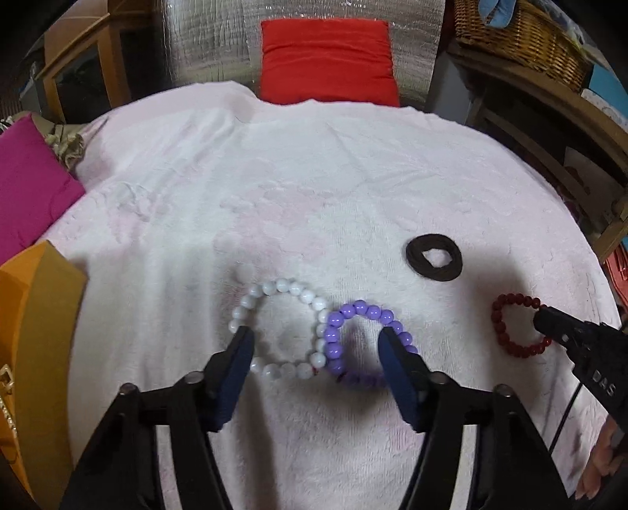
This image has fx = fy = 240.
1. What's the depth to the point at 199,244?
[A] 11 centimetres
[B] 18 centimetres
B
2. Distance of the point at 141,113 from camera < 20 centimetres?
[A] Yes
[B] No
B
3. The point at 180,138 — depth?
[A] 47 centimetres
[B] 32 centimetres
B
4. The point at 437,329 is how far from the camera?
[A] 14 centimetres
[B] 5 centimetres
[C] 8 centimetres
A
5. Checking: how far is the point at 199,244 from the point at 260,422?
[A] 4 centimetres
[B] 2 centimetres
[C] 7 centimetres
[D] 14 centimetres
D
